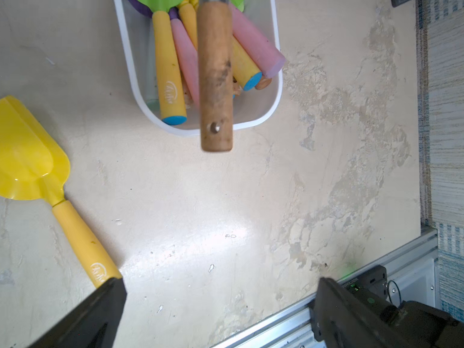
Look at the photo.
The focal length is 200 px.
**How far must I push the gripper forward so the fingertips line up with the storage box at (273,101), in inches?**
Still 7 in.

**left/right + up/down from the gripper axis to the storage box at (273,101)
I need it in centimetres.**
Move 6 cm right and 5 cm up.

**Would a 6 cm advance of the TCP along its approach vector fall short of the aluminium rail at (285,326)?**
yes

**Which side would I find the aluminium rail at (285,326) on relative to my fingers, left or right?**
The answer is right.

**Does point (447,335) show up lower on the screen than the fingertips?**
Yes.

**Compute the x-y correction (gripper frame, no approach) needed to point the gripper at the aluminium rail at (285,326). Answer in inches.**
It's 4 in right and 11 in down.

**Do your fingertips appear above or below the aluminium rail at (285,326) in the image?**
The fingertips appear above the aluminium rail at (285,326) in the image.

